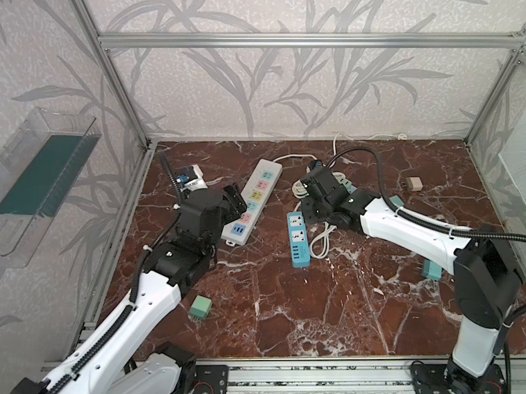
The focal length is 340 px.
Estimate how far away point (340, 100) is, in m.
1.170
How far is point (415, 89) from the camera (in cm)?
113.7
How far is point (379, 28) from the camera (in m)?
0.971
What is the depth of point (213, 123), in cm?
124.1
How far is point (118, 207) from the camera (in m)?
1.124
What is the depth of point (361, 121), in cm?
124.0
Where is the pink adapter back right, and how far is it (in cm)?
(415, 184), 109.1 cm
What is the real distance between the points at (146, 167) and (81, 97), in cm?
33.0
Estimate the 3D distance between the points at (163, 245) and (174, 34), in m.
0.660
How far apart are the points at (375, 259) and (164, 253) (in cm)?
60.2
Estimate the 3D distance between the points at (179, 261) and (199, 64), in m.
0.701
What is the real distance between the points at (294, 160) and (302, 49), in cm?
36.9
